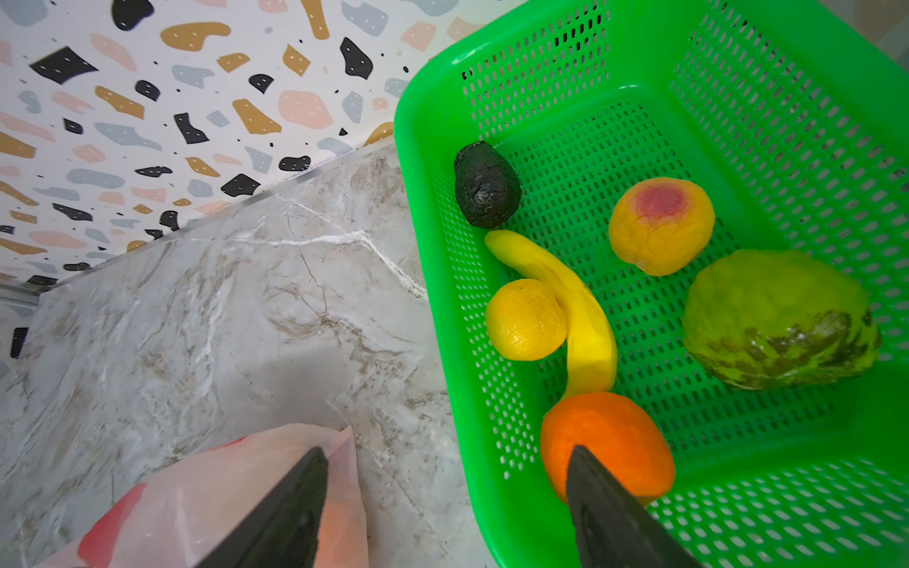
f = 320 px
[request] From the camera's view, which way, left or right, would the gripper need to slide to meet the yellow citrus?
[reply] right
[request] If the bumpy green fruit at 779,320 were moved slightly rightward in the frame, would it get farther from the banana in the image?
[reply] yes
[request] To widen the gap between the yellow citrus and the bumpy green fruit at 779,320 by nudging only the bumpy green fruit at 779,320, which side of the bumpy green fruit at 779,320 do you touch, right or left, in the camera's view?
[reply] left
[request] If a loop walks image rows from top to bottom, which of the dark avocado or the banana does it hit first?
[reply] the dark avocado
[request] If a gradient fades the image to black at its top edge, which of the banana or the orange at 609,443 would be dimmed more?
[reply] the banana
[request] Should someone behind the camera, looking the same way, grab the orange at 609,443 with their left or right hand to avoid reaching across their body?
[reply] right
